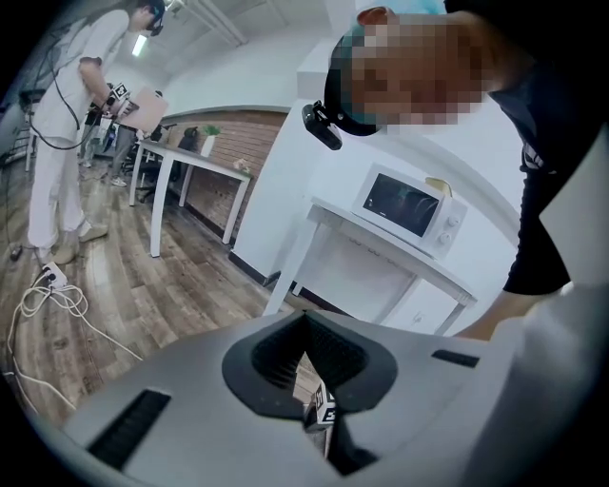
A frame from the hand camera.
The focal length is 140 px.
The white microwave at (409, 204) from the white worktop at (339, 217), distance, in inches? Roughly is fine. Approximately 12in
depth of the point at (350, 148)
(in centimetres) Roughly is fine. Approximately 95cm
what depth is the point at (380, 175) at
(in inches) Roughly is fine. Approximately 21in
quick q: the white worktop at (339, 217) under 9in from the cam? No
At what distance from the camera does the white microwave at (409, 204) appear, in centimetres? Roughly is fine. Approximately 48cm
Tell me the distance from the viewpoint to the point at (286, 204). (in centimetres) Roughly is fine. Approximately 97cm
